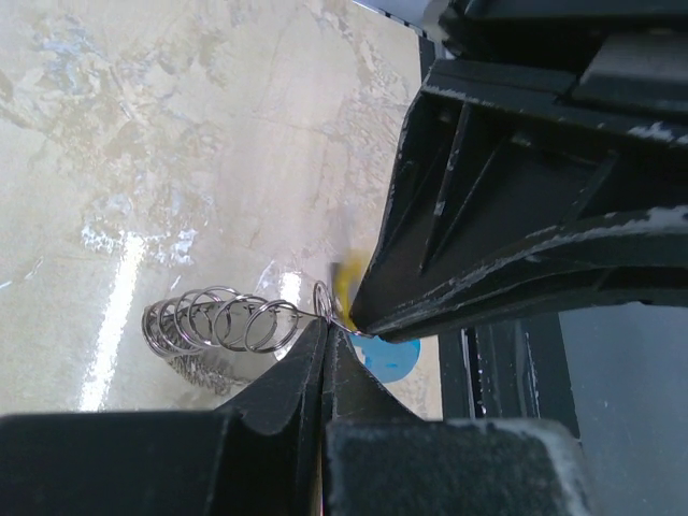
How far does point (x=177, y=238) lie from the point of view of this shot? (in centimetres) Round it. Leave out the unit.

31

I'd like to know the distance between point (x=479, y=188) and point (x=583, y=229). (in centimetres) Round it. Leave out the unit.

3

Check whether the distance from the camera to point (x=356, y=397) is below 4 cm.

No.

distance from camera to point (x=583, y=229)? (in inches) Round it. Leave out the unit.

3

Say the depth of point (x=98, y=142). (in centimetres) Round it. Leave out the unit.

31

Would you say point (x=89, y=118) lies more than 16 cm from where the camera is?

Yes.

